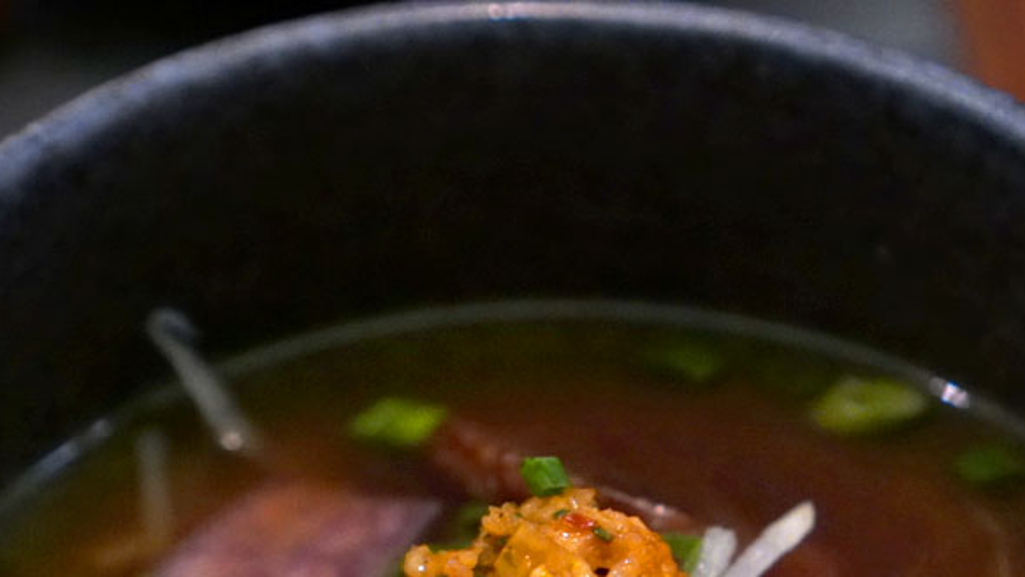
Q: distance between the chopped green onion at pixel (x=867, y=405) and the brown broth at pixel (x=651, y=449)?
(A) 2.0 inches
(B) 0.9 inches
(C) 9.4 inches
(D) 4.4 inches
B
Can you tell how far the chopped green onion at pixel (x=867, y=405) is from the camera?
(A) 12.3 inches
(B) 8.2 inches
A
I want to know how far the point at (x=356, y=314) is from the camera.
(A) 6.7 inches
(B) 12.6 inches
B
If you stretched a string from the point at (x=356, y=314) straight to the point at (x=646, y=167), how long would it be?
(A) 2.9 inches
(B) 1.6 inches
B
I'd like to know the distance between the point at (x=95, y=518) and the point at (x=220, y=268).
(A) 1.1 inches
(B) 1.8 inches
A
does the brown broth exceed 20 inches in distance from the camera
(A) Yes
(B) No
B
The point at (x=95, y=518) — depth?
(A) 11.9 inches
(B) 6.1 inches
A
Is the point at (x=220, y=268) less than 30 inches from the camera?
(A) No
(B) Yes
B
